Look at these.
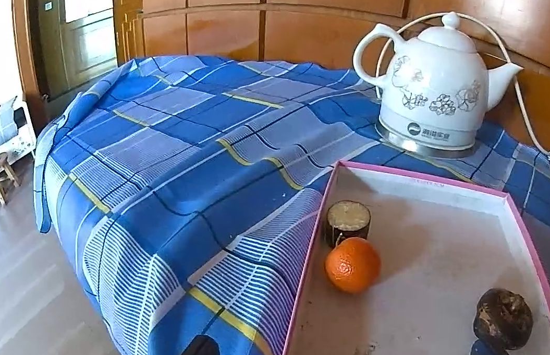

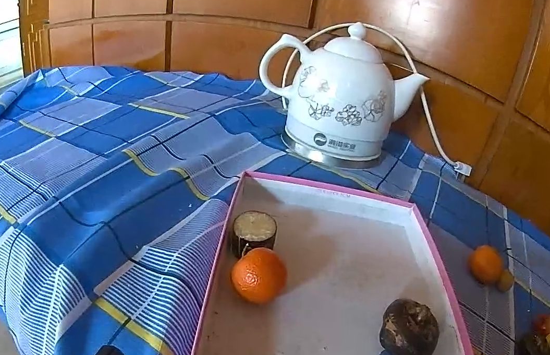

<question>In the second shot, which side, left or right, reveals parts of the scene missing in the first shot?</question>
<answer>Right</answer>
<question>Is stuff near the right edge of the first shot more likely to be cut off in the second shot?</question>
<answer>No</answer>
